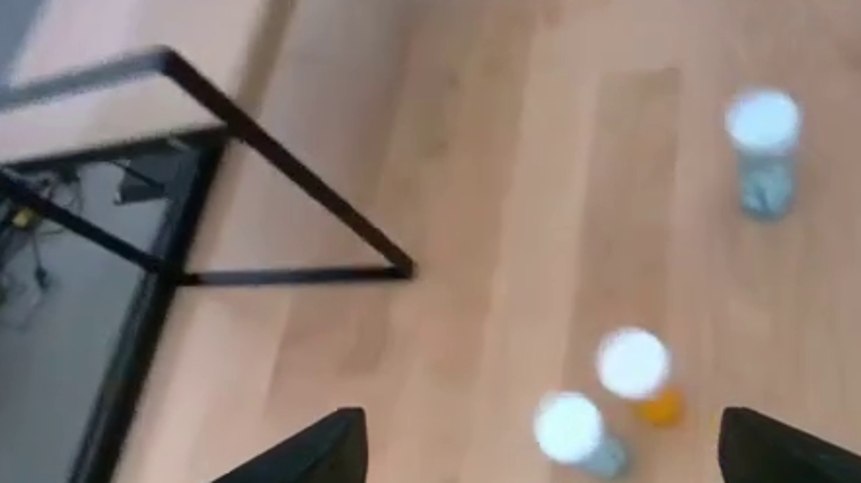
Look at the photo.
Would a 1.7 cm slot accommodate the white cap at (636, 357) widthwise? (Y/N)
N.

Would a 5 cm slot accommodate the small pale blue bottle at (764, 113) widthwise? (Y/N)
Y.

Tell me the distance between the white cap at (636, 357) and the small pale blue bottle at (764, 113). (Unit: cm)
It comes to 11.1 cm.

